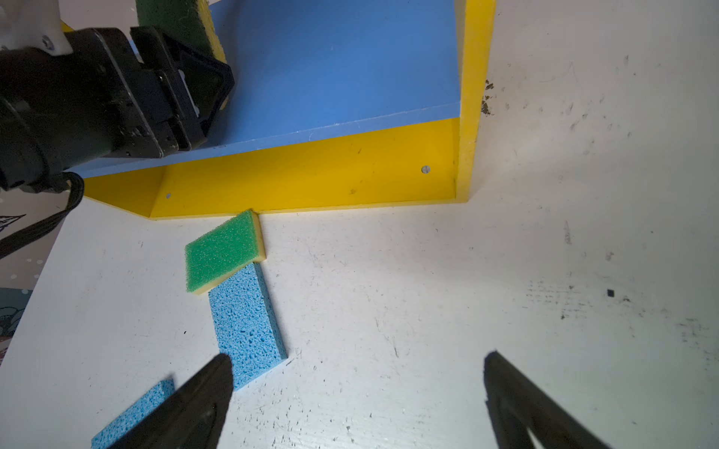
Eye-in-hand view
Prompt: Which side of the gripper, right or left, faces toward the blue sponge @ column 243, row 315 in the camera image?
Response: left

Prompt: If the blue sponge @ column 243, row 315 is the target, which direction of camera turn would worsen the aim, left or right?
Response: right

